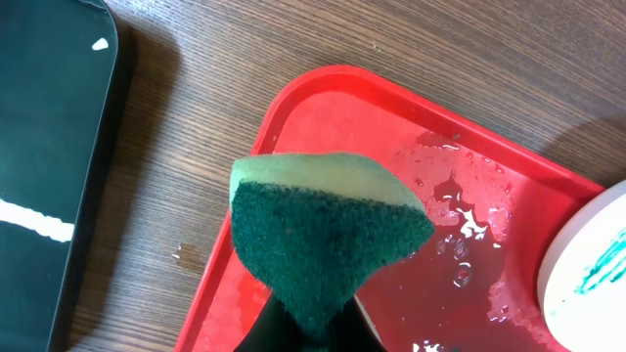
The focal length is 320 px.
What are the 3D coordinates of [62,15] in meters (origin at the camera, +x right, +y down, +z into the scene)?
(-0.140, -0.090, 0.175)

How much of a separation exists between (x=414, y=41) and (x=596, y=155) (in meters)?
0.174

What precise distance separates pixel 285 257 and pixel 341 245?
12 mm

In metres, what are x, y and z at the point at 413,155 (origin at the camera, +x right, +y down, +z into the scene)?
(0.069, -0.015, 0.222)

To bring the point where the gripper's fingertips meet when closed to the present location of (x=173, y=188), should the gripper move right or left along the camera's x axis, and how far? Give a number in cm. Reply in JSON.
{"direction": "left", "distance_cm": 9.2}

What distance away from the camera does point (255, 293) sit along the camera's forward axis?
23.5cm

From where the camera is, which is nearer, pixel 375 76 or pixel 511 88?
pixel 375 76

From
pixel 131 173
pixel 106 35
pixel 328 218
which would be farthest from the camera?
pixel 131 173

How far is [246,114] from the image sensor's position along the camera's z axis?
0.667 ft

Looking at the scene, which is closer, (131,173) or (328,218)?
(328,218)

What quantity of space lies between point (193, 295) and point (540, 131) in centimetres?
28.3

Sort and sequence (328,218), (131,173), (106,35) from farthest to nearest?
(131,173) > (106,35) > (328,218)

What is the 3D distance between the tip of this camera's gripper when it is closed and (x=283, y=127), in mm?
129

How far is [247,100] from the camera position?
201 millimetres

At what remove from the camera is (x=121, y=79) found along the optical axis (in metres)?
0.181

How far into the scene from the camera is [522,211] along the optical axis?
0.245 m

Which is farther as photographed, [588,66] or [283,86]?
[588,66]

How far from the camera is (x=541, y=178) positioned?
0.234 meters

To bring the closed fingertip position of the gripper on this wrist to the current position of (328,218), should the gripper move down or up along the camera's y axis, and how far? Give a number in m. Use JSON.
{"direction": "up", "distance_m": 0.025}

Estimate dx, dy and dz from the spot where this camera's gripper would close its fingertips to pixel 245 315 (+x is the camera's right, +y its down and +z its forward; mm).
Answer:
(-51, 71, 144)

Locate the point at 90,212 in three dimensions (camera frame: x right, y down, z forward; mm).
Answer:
(-142, 23, 200)

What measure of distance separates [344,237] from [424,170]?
6.86 inches

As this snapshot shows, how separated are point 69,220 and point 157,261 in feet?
0.199

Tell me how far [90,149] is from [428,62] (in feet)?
0.731

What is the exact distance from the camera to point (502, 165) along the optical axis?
0.232 m

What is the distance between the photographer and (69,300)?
210mm

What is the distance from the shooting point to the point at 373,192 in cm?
7.3
